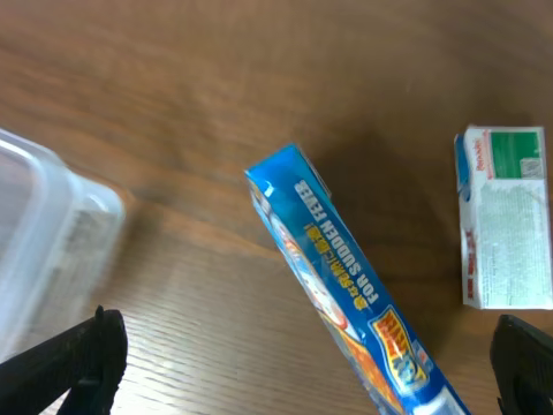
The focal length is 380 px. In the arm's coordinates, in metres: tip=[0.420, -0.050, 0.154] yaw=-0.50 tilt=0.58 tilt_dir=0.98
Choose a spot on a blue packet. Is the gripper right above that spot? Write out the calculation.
Blue packet: at (409, 387)
Spot straight below the gripper: (294, 292)
Offset right in the image ≈ 0.045 m
Offset up in the image ≈ -0.030 m
Image right, in the arm's axes = (cos(yaw), sin(yaw)) = (cos(-0.50), sin(-0.50)) = (0.878, -0.479)
Image up, in the arm's axes = (-sin(yaw), cos(yaw)) = (0.479, 0.878)
Move = offset right * image right + offset up * image up = 0.045 * (0.878, -0.479) + (-0.030) * (0.479, 0.878) = (0.025, -0.048) m
New position = tip + move = (0.420, -0.050) + (0.025, -0.048) = (0.445, -0.098) m
Length of the move = sqrt(0.025^2 + (-0.048)^2) = 0.054 m
Lined up (within 0.02 m)? 0.054 >= 0.02, so no
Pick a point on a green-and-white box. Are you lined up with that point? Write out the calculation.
Green-and-white box: at (499, 151)
Spot straight below the gripper: (294, 292)
Offset right in the image ≈ 0.134 m
Offset up in the image ≈ 0.093 m
Image right, in the arm's axes = (cos(yaw), sin(yaw)) = (cos(-0.50), sin(-0.50)) = (0.878, -0.479)
Image up, in the arm's axes = (-sin(yaw), cos(yaw)) = (0.479, 0.878)
Move = offset right * image right + offset up * image up = 0.134 * (0.878, -0.479) + 0.093 * (0.479, 0.878) = (0.162, 0.017) m
New position = tip + move = (0.420, -0.050) + (0.162, 0.017) = (0.582, -0.033) m
Length of the move = sqrt(0.162^2 + 0.017^2) = 0.163 m
Lined up (within 0.02 m)? 0.163 >= 0.02, so no
